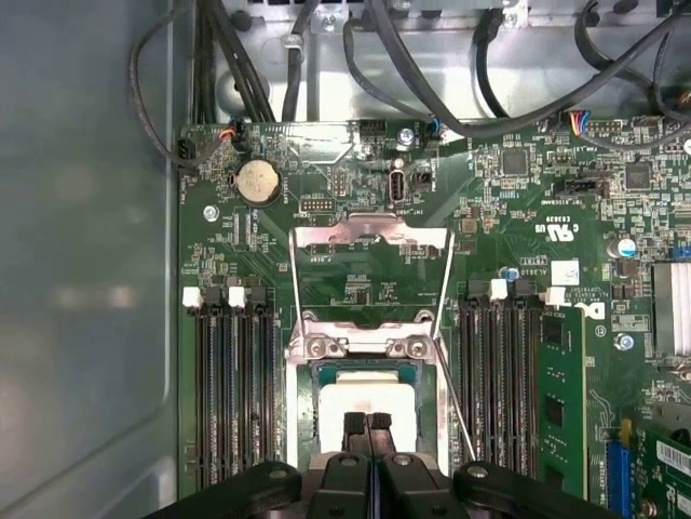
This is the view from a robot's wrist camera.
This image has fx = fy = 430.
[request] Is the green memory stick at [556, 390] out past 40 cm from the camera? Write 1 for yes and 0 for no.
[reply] 0
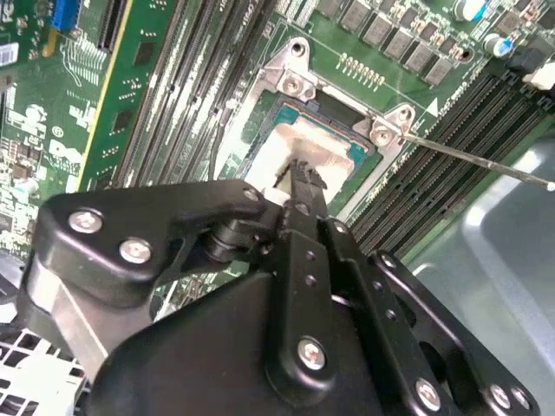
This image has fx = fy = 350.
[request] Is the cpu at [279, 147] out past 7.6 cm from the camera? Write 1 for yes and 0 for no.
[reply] 1
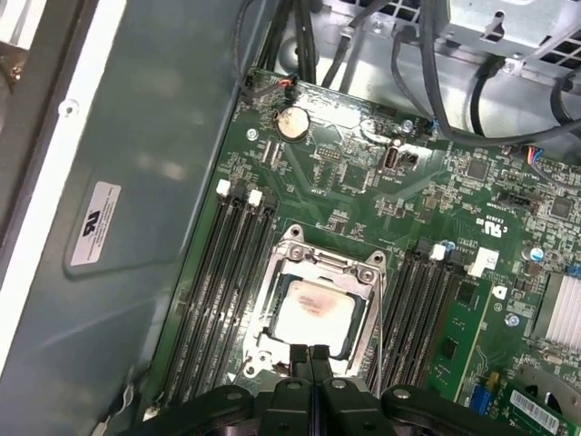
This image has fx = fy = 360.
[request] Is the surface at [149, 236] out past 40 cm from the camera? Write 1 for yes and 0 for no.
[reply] 0
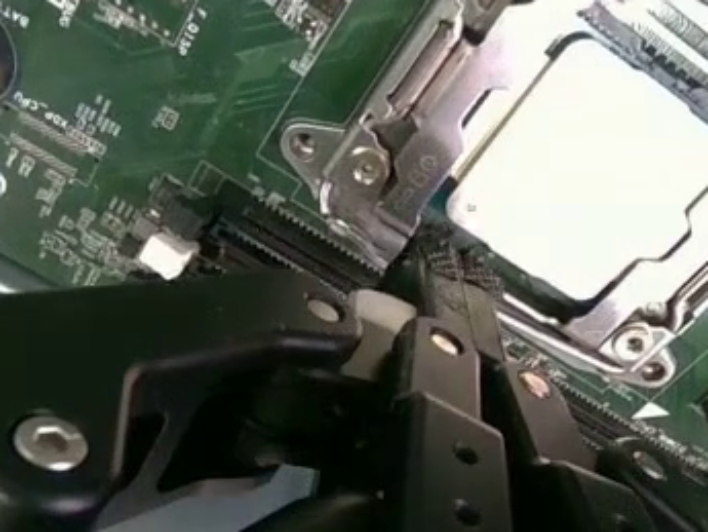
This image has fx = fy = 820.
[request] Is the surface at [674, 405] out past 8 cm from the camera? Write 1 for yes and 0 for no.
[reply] 1
